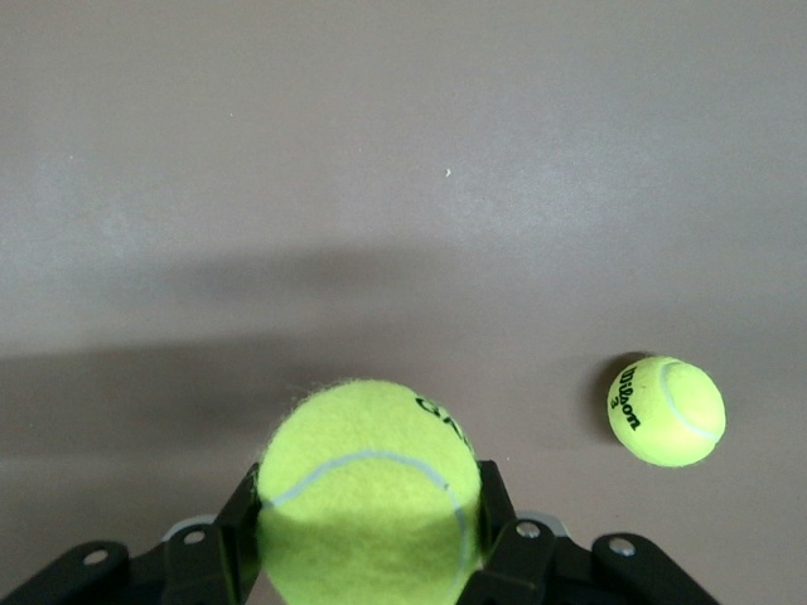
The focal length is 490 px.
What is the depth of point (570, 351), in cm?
33.9
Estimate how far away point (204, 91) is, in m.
0.32
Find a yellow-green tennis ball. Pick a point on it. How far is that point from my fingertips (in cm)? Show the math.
Where the fingertips would meet: pixel (374, 482), depth ~ 16.4 cm
Yellow-green tennis ball: pixel (371, 484), depth ~ 11.3 cm
Ahead = object depth - fingertip depth = 11.3 - 16.4 = -5.1 cm
Right of the fingertips ~ 0.3 cm
Down from the fingertips ~ -1.8 cm
Straight-line distance = sqrt(ahead**2 + right**2 + down**2) = sqrt((-5.1)**2 + 0.3**2 + (-1.8)**2) = 5.4 cm
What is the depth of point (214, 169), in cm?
33.2
